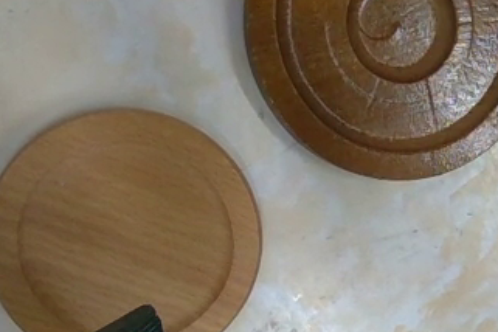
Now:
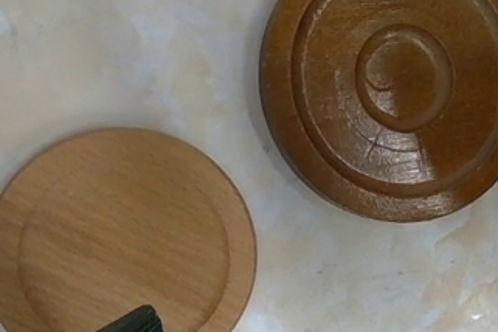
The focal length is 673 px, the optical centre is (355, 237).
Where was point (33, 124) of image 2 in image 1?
[16, 115]
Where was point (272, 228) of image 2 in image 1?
[275, 197]
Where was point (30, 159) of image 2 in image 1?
[18, 151]
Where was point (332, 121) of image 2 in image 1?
[327, 80]
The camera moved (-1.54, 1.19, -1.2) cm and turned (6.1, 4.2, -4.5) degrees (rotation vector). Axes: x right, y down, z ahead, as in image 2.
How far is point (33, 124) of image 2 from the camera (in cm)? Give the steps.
In image 1: (16, 115)
Lens distortion: small
Without the rotation = (16, 115) rotated by (-6.1, -4.2, 4.5) degrees = (-34, 156)
Disparity in x = -34 - 33 = -67 px
Pixels from centre = -34 - 355 = -389 px
Depth = (focal length * move right - pixels from centre * move ahead) / disparity = (673 * (-1.54) - (-389) * (-1.2)) / (-67) = (-1036.42 - 466.8) / (-67) = -1503.22 / (-67) = 22.4 cm
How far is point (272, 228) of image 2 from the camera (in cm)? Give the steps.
In image 1: (275, 197)
Lens distortion: small
Without the rotation = (275, 197) rotated by (-6.1, -4.2, 4.5) degrees = (225, 260)
Disparity in x = 225 - 272 = -47 px
Pixels from centre = 225 - 355 = -130 px
Depth = (focal length * move right - pixels from centre * move ahead) / disparity = (673 * (-1.54) - (-130) * (-1.2)) / (-47) = (-1036.42 - 156) / (-47) = -1192.42 / (-47) = 25.4 cm
